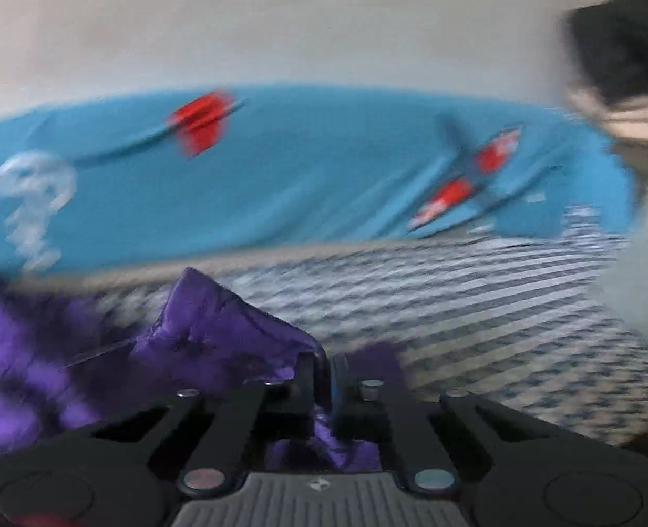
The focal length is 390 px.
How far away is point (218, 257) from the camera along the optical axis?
361 mm

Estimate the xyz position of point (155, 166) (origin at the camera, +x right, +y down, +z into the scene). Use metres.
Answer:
(-0.154, -0.090, 0.331)

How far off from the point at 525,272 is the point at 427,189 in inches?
5.59

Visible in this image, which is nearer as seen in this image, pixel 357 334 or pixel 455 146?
pixel 357 334

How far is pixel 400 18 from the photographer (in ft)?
1.405

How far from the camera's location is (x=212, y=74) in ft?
1.301

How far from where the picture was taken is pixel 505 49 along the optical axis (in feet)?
1.578

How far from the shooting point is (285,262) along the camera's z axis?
0.372 meters

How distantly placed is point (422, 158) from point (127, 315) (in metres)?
0.335

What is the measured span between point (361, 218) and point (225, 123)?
0.167 metres

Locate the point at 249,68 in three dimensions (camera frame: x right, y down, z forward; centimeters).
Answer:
(-8.4, -22.3, 40.6)

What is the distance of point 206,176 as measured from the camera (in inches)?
13.75

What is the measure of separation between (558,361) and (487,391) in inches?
3.08

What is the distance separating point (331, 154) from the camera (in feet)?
1.262

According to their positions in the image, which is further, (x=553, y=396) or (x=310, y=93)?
(x=310, y=93)

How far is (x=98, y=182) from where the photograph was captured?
12.44 inches

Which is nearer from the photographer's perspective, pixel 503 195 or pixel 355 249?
pixel 355 249

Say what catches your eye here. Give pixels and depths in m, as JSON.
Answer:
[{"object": "bed cover", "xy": [473, 317], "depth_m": 0.312}, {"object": "blue pillow", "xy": [305, 180], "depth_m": 0.381}, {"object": "pale wall", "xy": [263, 1], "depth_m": 0.376}]
